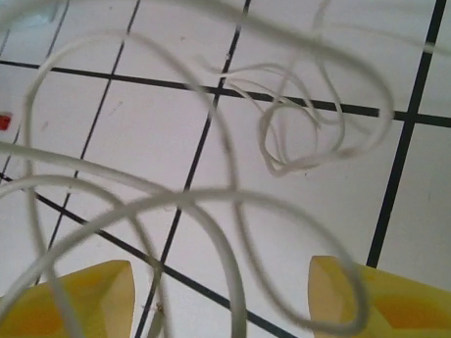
(1) Is the knot near <299, 132> to your left, gripper-wise? (yes/no)
Solution: No.
(2) Along the approach direction, how far must the gripper still advance to reach the knot near <299, 132>?
Solution: Looking down the gripper's axis, the fingertips are behind the knot near <299, 132> by 4 inches.
